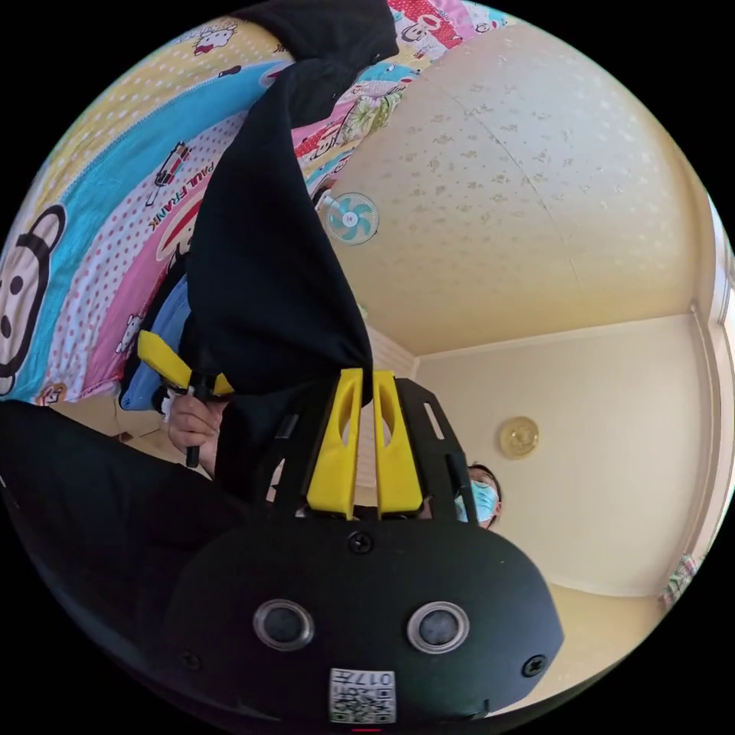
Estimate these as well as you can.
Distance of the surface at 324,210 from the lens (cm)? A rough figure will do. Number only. 147
